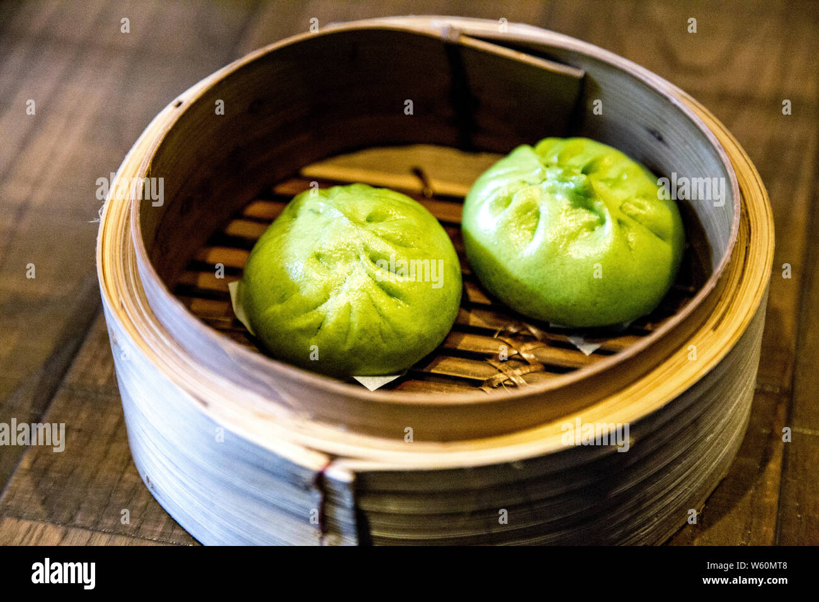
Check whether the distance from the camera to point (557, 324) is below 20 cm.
no

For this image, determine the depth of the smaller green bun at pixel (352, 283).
about 33.2 cm

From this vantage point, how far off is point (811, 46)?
about 46.7 cm

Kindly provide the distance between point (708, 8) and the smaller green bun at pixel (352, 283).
about 22.6 cm

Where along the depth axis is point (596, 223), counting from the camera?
about 34.7 cm

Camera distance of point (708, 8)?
about 48.4 cm

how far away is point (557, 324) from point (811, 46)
about 18.3 cm

